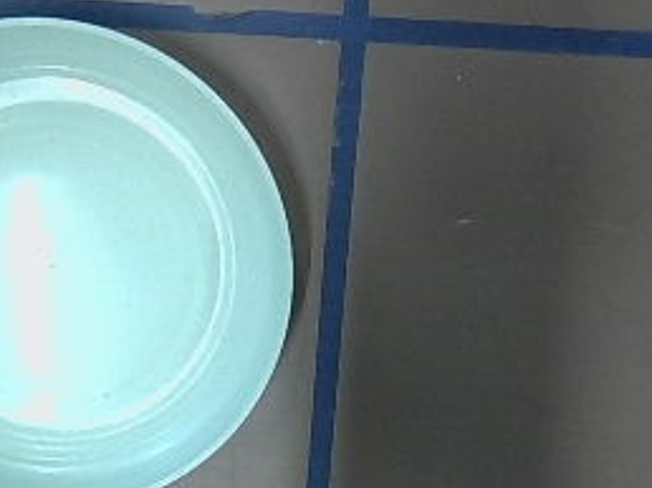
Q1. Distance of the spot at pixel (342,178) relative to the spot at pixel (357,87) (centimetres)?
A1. Approximately 3.7 centimetres.

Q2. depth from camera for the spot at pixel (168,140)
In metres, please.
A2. It's 0.482 metres away.

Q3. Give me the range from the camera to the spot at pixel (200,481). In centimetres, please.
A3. 50.1 centimetres from the camera.

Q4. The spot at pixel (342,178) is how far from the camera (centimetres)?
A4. I'd say 49.1 centimetres.

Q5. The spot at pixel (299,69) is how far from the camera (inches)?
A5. I'd say 19.1 inches.

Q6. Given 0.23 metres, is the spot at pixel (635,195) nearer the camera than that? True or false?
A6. false

